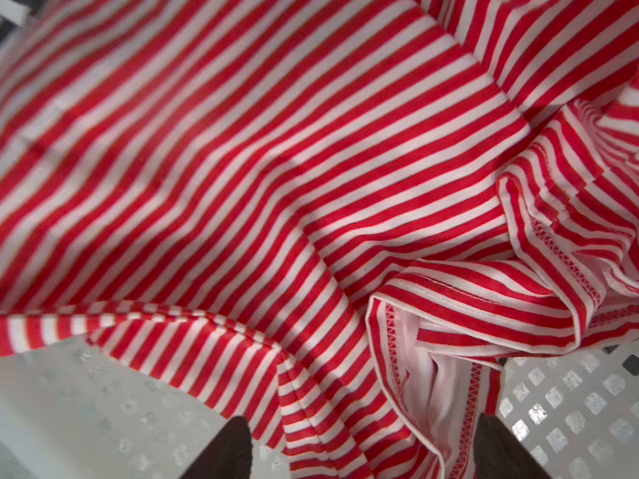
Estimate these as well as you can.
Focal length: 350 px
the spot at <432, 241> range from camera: 16cm
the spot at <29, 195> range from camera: 14cm
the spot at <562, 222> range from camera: 14cm
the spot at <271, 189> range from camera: 16cm
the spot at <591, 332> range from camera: 13cm
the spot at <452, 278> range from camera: 15cm
